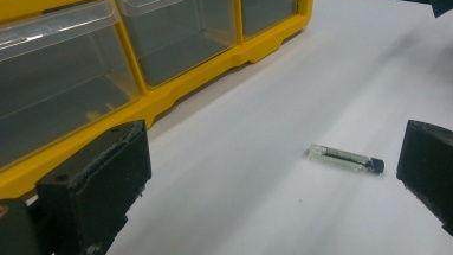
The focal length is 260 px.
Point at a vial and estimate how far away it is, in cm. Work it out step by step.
Position in the image: (345, 158)
Opposite edges: (308, 150), (383, 168)
Apparent size = √((383 − 308)² + (168 − 150)²) = 77 px
True size ≈ 5.3 cm
Depth = focal length × true size / apparent size = 260 × 5.3 / 77 = 17.9 cm
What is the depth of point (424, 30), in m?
0.37
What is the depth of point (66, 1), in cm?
14.9
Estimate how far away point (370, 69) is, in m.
0.29
